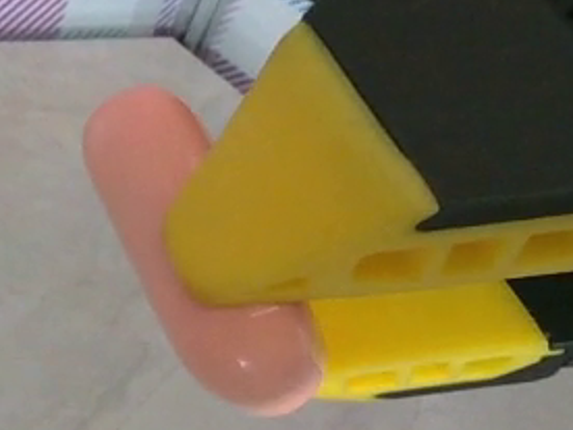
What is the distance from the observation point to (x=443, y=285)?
118 mm

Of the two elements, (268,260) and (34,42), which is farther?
(34,42)

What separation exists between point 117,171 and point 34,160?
427 mm

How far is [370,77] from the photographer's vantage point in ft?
0.357

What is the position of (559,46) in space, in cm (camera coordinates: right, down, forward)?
(3.7, -2.3, 10.9)

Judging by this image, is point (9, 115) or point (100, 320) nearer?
point (100, 320)

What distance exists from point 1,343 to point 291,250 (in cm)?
32.5

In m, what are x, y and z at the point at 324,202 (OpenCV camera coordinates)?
(0.005, -0.002, 0.107)

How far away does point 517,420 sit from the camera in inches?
20.76

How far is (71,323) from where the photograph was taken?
1.407 ft

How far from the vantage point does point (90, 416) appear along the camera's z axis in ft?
1.262

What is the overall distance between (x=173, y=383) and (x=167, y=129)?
0.314 meters

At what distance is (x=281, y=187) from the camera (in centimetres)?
11.2

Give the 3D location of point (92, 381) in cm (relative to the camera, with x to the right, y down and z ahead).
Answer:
(-9.4, 8.1, 40.2)

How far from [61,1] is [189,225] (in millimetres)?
645

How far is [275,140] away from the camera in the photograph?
0.113 metres

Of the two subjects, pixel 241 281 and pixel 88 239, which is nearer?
pixel 241 281

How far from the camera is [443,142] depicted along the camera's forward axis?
104 millimetres

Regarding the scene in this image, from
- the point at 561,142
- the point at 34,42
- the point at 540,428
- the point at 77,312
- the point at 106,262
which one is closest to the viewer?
the point at 561,142

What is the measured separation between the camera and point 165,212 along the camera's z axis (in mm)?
126

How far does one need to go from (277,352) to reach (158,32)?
2.495ft

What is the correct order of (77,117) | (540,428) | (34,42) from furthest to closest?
(34,42) > (77,117) > (540,428)
